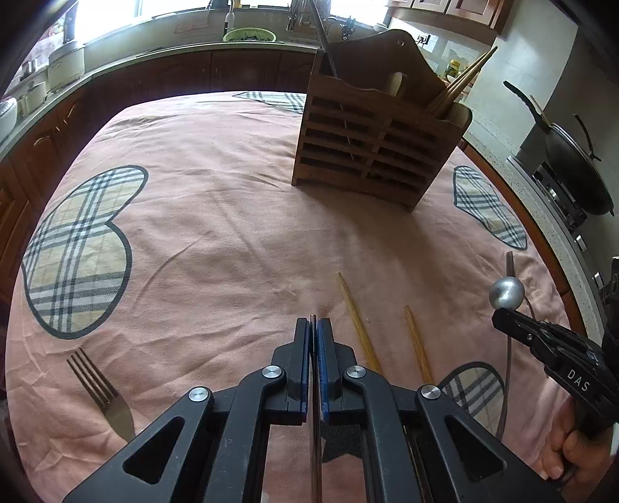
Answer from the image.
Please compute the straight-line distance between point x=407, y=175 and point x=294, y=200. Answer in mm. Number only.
121

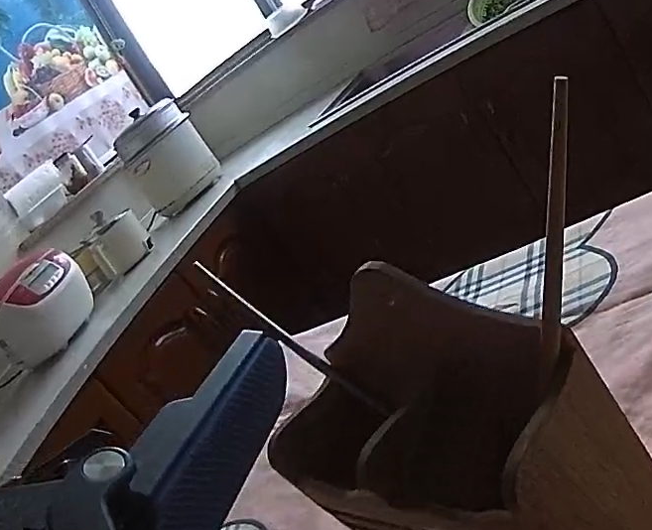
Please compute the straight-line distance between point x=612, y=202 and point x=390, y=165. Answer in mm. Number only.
556

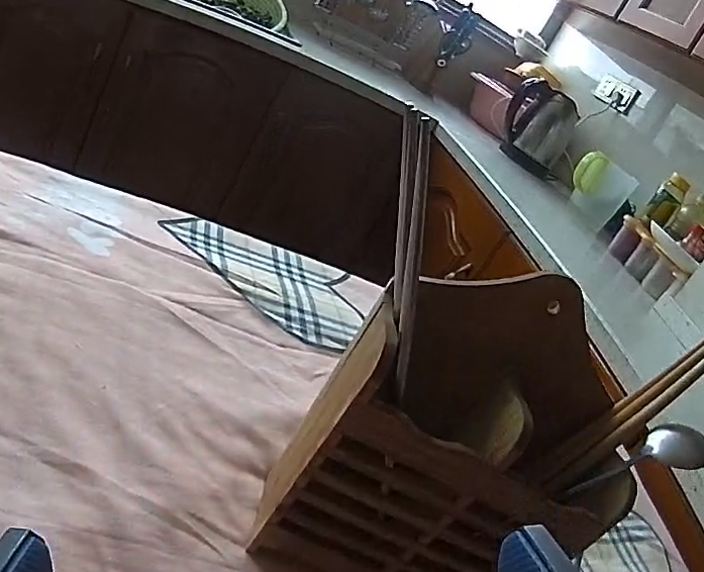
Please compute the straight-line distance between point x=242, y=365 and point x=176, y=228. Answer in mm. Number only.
167

